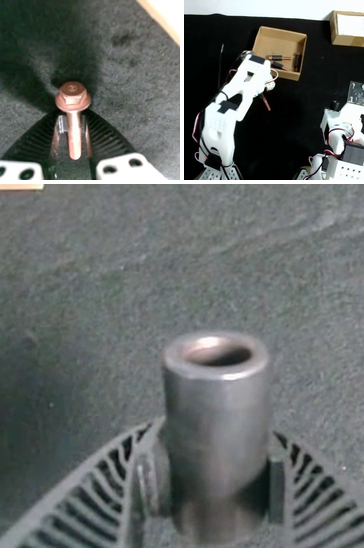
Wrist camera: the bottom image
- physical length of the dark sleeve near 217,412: 4.2 centimeters.
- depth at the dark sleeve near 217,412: 11.3 centimeters.
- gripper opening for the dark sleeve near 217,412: 2.0 centimeters.
